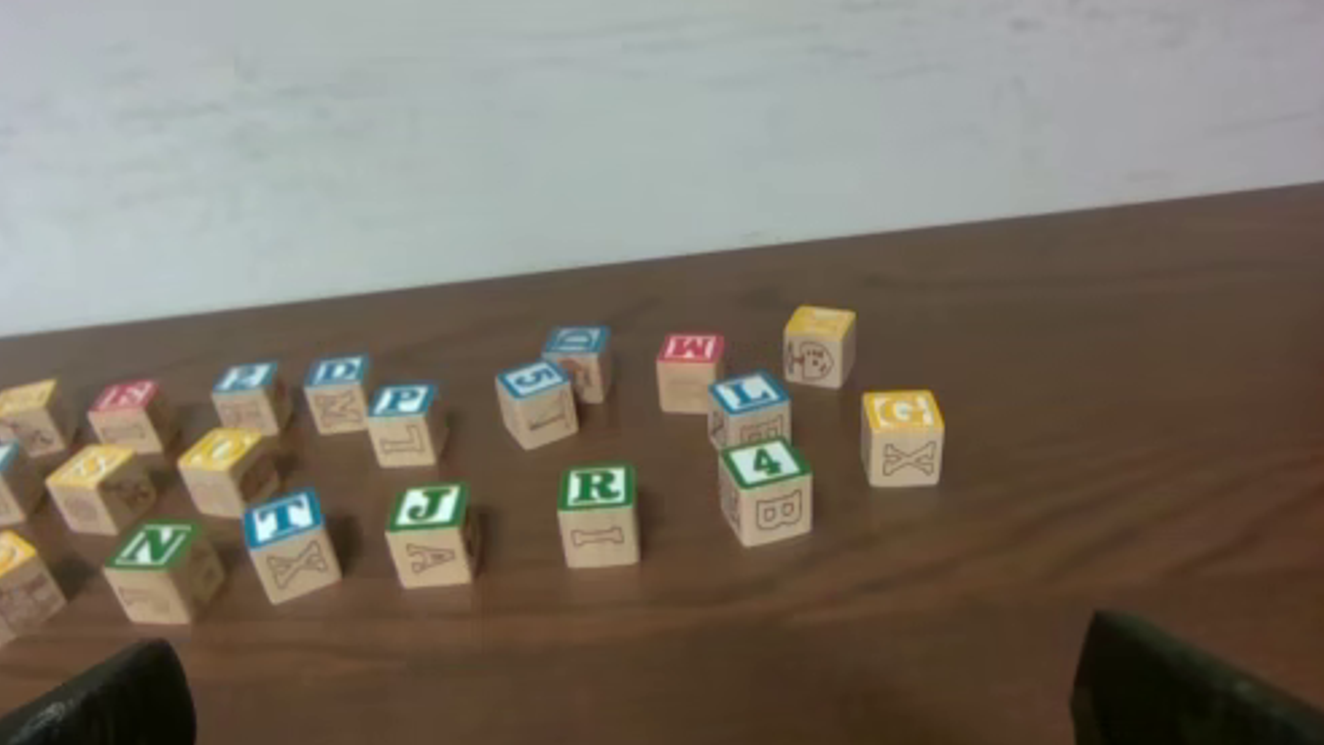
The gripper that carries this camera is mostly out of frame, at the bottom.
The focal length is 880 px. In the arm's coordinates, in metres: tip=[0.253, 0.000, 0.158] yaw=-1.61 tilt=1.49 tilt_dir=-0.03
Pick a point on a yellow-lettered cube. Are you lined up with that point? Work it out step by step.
Yellow-lettered cube: at (230, 474)
Where the gripper would land if it went straight down: below the picture
Error right in the picture ≈ -0.192 m
Error up in the picture ≈ 0.262 m
Picture right, in the arm's axes = (cos(yaw), sin(yaw)) = (cos(-1.61), sin(-1.61)) = (-0.039, -0.999)
Picture up, in the arm's axes = (-sin(yaw), cos(yaw)) = (0.999, -0.039)
Move = error right · picture right + error up · picture up = -0.192 · (-0.039, -0.999) + 0.262 · (0.999, -0.039) = (0.269, 0.182) m
New position = tip + move = (0.253, 0.000) + (0.269, 0.182) = (0.522, 0.182) m
Distance to move = √(0.269² + 0.182²) = 0.325 m
Lined up (within 0.02 m)? 0.325 ≥ 0.02, so no
